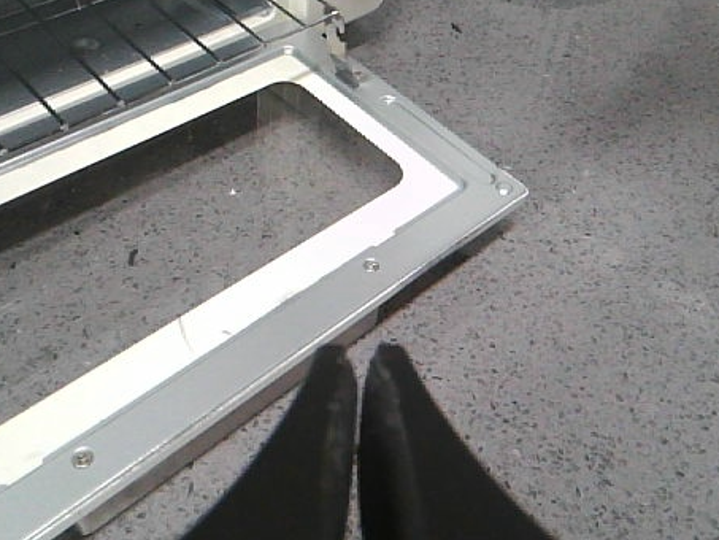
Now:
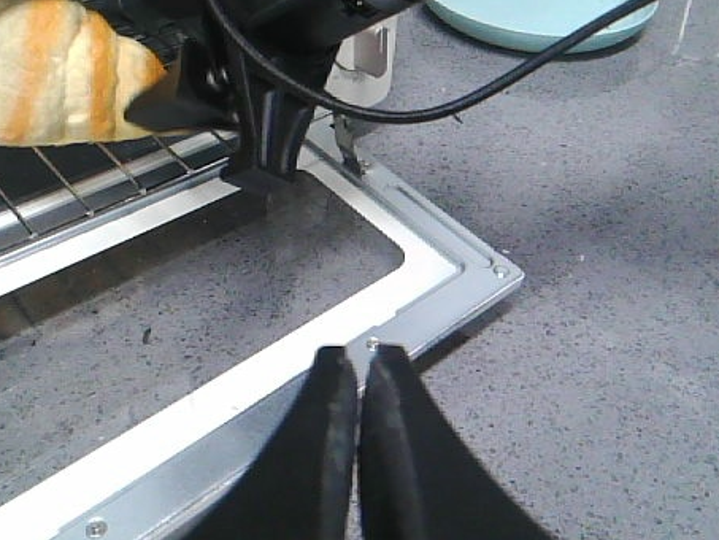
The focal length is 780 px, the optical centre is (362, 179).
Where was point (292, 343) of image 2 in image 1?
[285, 265]
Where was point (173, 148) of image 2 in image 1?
[154, 59]
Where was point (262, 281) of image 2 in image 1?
[253, 200]
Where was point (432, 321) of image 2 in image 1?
[432, 241]
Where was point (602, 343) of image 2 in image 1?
[606, 261]
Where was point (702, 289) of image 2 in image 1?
[710, 204]
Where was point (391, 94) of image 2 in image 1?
[386, 2]
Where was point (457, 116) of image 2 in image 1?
[456, 25]
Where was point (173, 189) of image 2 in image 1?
[155, 103]
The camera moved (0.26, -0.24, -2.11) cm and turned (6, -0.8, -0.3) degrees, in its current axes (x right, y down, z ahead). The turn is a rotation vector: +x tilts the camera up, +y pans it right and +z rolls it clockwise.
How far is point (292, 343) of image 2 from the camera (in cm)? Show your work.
Match in image 1: (285, 265)
Lens distortion: small
Corrected for the turn = (285, 265) rotated by (-6, 0.8, 0.3) degrees = (294, 348)
Shift in y = 348 - 343 = 5 px, too small to triangulate
Depth ≈ 31.7 cm
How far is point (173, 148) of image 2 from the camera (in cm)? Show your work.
Match in image 1: (154, 59)
Lens distortion: small
Corrected for the turn = (154, 59) rotated by (-6, 0.8, 0.3) degrees = (168, 141)
Shift in y = 141 - 148 = -7 px, too small to triangulate
Depth ≈ 40.5 cm
